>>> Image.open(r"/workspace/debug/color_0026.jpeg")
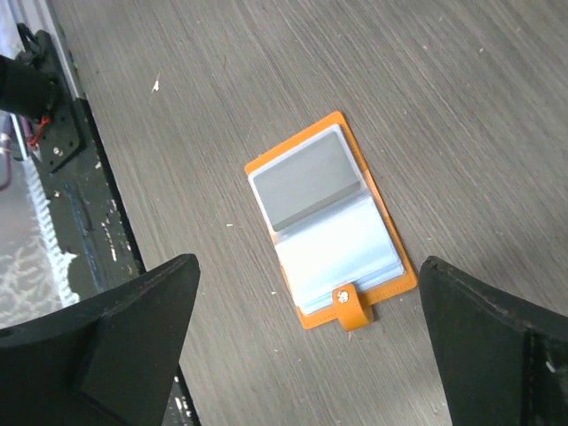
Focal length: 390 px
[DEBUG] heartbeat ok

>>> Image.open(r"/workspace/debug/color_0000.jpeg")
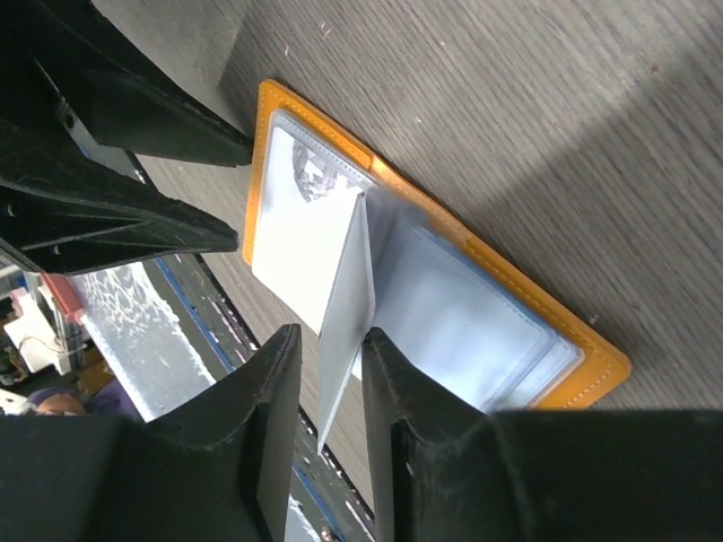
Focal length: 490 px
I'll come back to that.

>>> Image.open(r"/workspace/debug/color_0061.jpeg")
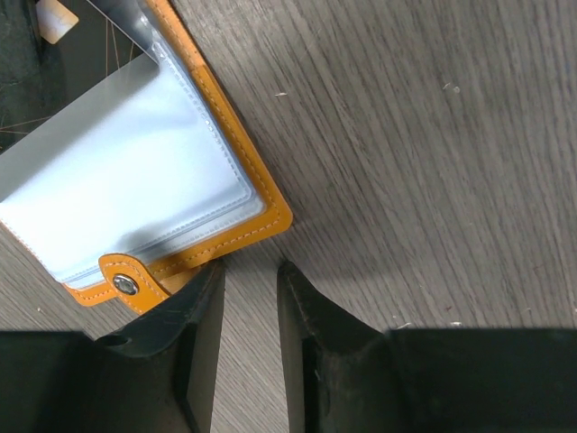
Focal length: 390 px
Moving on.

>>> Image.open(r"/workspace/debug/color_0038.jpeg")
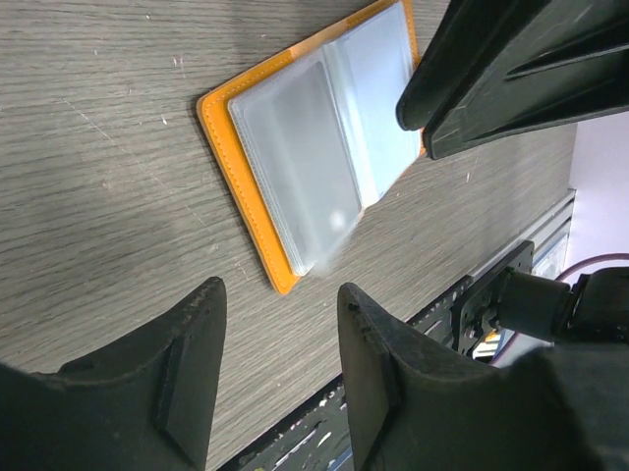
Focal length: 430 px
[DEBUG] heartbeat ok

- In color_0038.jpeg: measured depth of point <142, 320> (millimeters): 166
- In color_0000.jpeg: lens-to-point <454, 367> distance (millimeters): 177
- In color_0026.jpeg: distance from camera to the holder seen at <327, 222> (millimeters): 307
